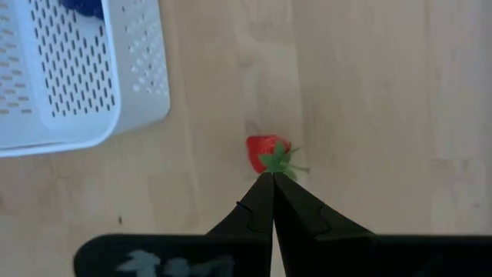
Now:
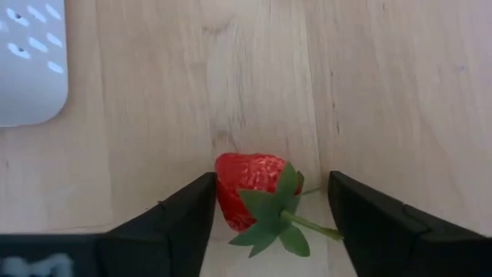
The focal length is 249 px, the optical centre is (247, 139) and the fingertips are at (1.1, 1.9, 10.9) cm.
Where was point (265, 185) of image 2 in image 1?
[270, 148]
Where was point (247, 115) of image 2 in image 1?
[263, 112]
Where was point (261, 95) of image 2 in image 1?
[271, 102]
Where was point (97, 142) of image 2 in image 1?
[186, 129]
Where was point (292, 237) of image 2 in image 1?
[289, 173]
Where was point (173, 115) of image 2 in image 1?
[224, 114]
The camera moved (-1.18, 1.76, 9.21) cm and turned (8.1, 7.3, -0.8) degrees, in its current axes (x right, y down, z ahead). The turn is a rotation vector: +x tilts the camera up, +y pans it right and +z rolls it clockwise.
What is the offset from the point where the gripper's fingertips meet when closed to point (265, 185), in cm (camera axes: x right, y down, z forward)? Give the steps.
In image 1: (270, 148)
Lens distortion: small
Without the rotation = (270, 148) rotated by (-8.1, -7.3, 0.8) degrees = (238, 184)
Parallax in x = 238 − 265 = -27 px
Pixels from centre = 238 − 247 = -9 px
Depth = (focal length × move right − pixels from centre × move ahead) ÷ parallax = (249 × (-1.18) − (-9) × 9.21) ÷ (-27) = (-293.82 − (-82.89)) ÷ (-27) = -210.93 ÷ (-27) = 7.8 cm
Right of the camera = (x − centre x) × depth ÷ focal length = (265 − 247) × 7.8 ÷ 249 = 0.6 cm
Down from the camera = (y − centre y) × depth ÷ focal length = (185 − 139) × 7.8 ÷ 249 = 1.4 cm
Offset = (right, down, depth) − fingertips = (0.6, 1.4, 7.8) − (1.1, 1.9, 10.9) = (-0.5, -0.5, -3.1) cm
Between the fingers? maybe
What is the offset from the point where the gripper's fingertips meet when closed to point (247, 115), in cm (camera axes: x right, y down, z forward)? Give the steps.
In image 1: (263, 112)
Lens distortion: small
Without the rotation = (263, 112) rotated by (-8.1, -7.3, 0.8) degrees = (231, 147)
Parallax in y = 147 − 115 = 32 px
Pixels from centre = 147 − 139 = 8 px
Depth = (focal length × move down − pixels from centre × move ahead) ÷ parallax = (249 × 1.76 − 8 × 9.21) ÷ 32 = (438.24 − 73.68) ÷ 32 = 364.56 ÷ 32 = 11.4 cm
Right of the camera = (x − centre x) × depth ÷ focal length = (247 − 247) × 11.4 ÷ 249 = 0.0 cm
Down from the camera = (y − centre y) × depth ÷ focal length = (115 − 139) × 11.4 ÷ 249 = -1.1 cm
Offset = (right, down, depth) − fingertips = (0.0, -1.1, 11.4) − (1.1, 1.9, 10.9) = (-1.1, -3.0, 0.5) cm
Between the fingers? no
